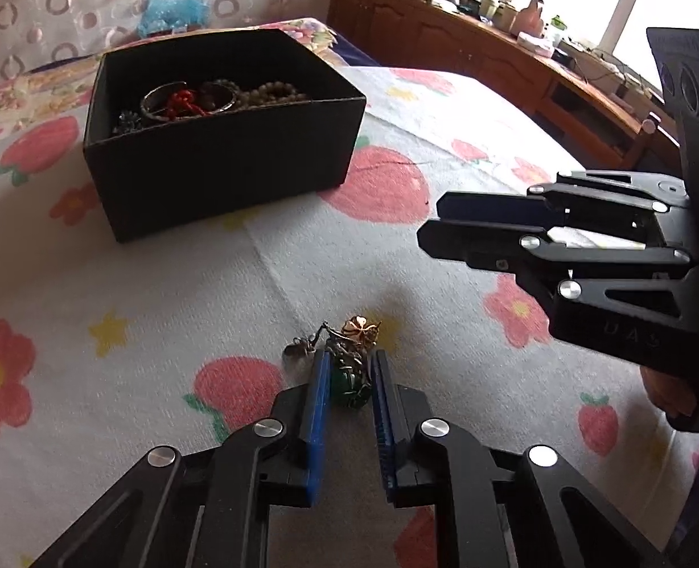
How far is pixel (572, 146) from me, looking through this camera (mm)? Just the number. 1003
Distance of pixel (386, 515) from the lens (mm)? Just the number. 103
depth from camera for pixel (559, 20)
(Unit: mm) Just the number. 993
